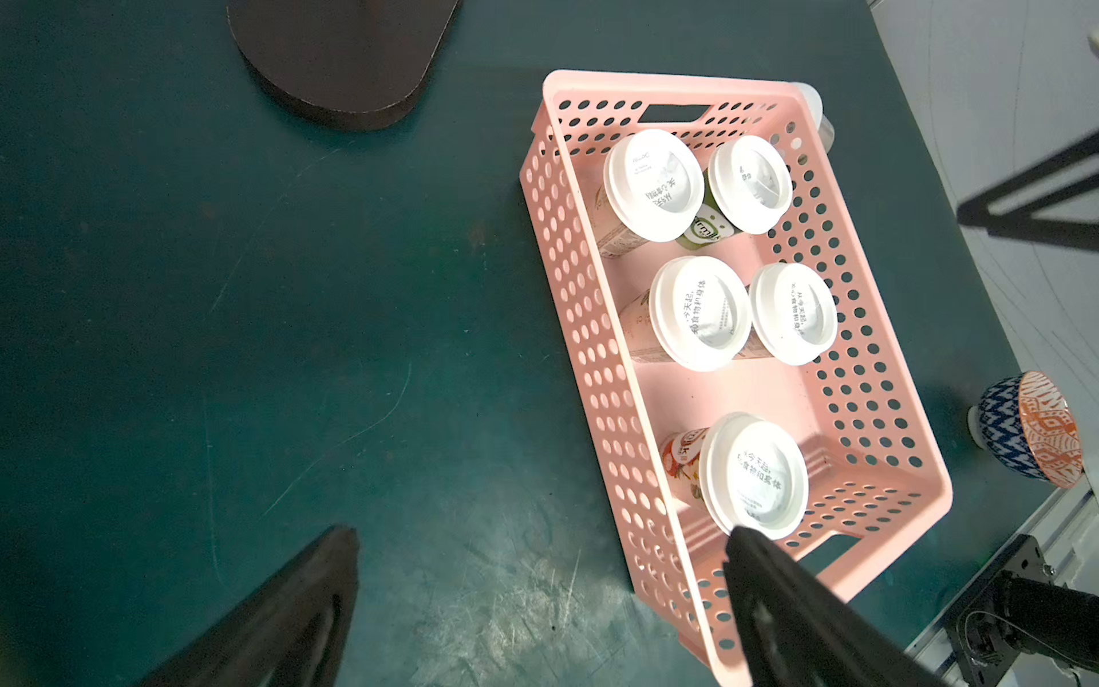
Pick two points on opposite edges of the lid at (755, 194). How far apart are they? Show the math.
Actual size ≈ 6.6 cm
Edge pixels: (734, 142), (769, 229)
Apparent size = √((769 − 734)² + (229 − 142)²) = 94 px
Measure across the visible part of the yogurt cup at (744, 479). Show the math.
Actual size ≈ 7.7 cm
Edge pixels: (685, 502), (803, 458)
Apparent size = √((803 − 685)² + (502 − 458)²) = 126 px
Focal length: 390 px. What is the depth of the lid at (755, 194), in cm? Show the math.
Distance = focal length × actual size / apparent size = 390 × 6.6 / 94 = 27.4 cm
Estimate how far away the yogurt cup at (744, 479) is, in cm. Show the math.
Distance = focal length × actual size / apparent size = 390 × 7.7 / 126 = 23.8 cm
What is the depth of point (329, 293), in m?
0.240
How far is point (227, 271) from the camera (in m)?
0.223
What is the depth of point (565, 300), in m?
0.276
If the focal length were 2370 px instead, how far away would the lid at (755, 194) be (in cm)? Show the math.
Distance = focal length × actual size / apparent size = 2370 × 6.6 / 94 = 166.4 cm
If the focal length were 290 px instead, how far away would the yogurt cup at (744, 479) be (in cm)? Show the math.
Distance = focal length × actual size / apparent size = 290 × 7.7 / 126 = 17.7 cm
